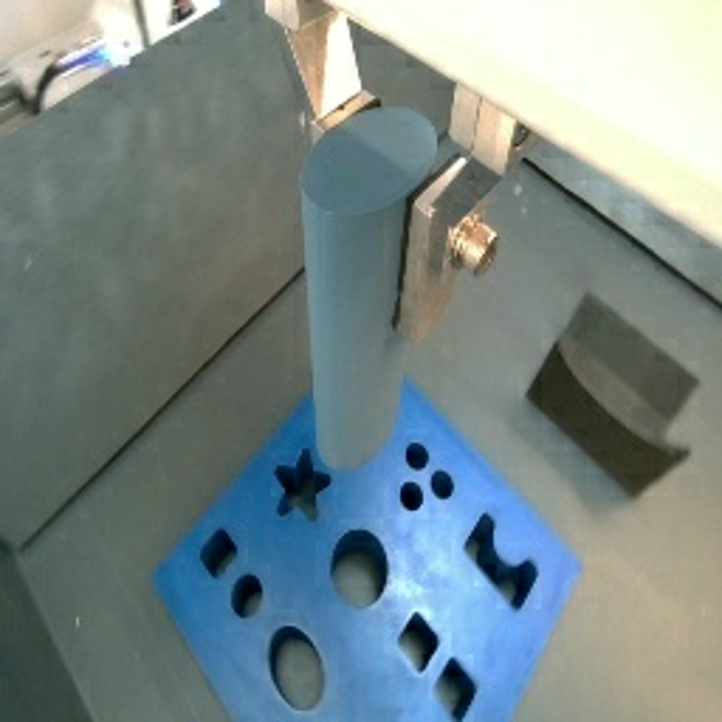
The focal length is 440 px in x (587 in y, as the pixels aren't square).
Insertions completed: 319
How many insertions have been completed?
319 insertions have been completed.
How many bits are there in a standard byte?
A standard byte has eight bits.
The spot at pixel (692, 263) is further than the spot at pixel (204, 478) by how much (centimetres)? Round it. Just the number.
11
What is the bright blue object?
It is a flat board with holes of various shapes cut into it.
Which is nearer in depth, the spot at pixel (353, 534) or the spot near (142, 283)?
spot at pixel (353, 534)
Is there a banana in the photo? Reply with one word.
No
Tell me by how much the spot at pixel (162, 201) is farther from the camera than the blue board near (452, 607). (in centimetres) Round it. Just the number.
17
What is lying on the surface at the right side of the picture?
It is a dark block with a curved notch cut into one side.
